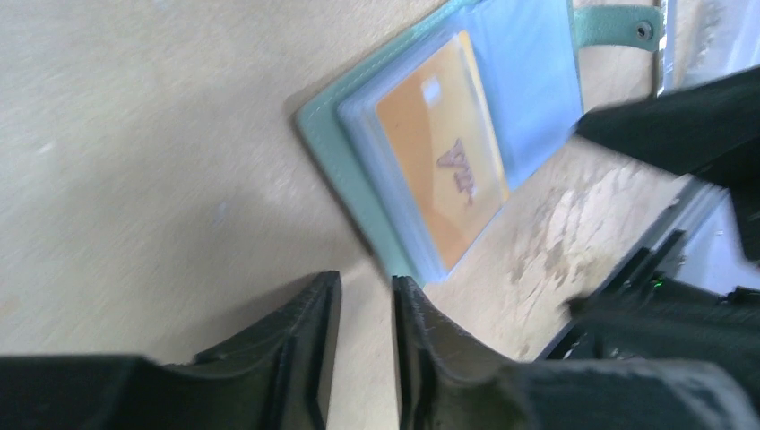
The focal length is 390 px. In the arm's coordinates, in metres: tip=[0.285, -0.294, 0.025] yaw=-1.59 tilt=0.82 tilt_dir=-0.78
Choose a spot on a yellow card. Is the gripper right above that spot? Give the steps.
Yellow card: at (434, 116)
Going straight down, the gripper lands at: (348, 269)
Gap right in the picture ≈ 0.027 m
Gap up in the picture ≈ 0.061 m
Picture right, in the arm's axes = (cos(yaw), sin(yaw)) = (cos(-1.59), sin(-1.59)) = (-0.019, -1.000)
Picture up, in the arm's axes = (-sin(yaw), cos(yaw)) = (1.000, -0.019)
Move = gap right * picture right + gap up * picture up = 0.027 * (-0.019, -1.000) + 0.061 * (1.000, -0.019) = (0.060, -0.028) m
Goal = tip + move = (0.285, -0.294) + (0.060, -0.028) = (0.345, -0.322) m
Distance to move = sqrt(0.060^2 + (-0.028)^2) = 0.066 m
Lined up (within 0.02 m)? 0.066 >= 0.02, so no
